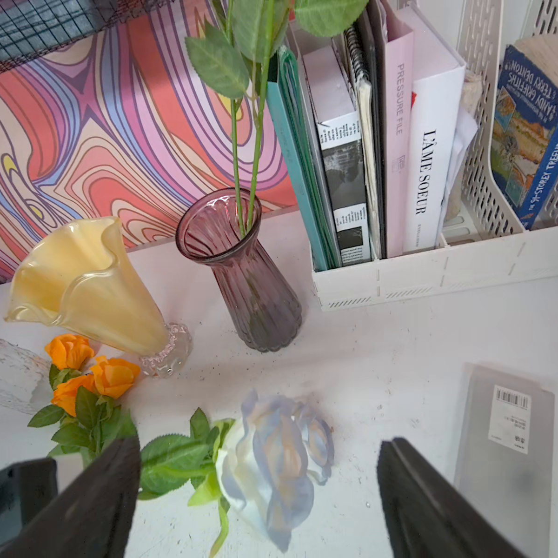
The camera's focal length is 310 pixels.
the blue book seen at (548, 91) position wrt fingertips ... Right: 11.3 inches, then up: 4.1 inches, then forward: 12.0 inches
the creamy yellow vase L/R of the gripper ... Left
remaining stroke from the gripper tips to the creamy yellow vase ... 8.6 inches
